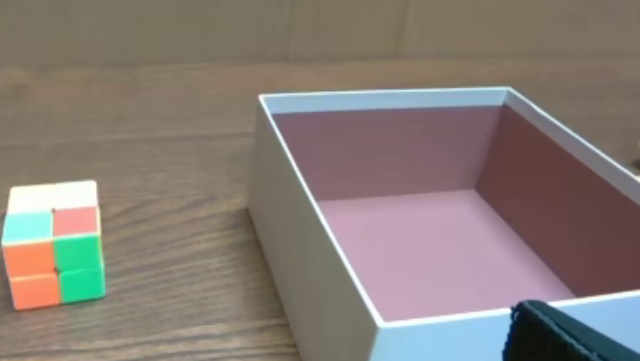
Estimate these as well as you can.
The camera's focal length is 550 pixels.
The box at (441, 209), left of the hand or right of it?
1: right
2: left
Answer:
1
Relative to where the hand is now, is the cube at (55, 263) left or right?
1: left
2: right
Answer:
1
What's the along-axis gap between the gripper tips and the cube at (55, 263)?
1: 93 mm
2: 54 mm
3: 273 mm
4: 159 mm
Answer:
4
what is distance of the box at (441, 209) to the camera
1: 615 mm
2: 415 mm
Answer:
2
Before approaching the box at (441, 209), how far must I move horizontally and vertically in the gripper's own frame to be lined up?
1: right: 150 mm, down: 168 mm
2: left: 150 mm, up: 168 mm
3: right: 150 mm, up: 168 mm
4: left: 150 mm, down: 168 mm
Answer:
1
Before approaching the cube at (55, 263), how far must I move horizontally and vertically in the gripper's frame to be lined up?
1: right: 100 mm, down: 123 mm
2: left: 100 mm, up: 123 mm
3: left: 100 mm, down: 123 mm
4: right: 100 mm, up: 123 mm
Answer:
3
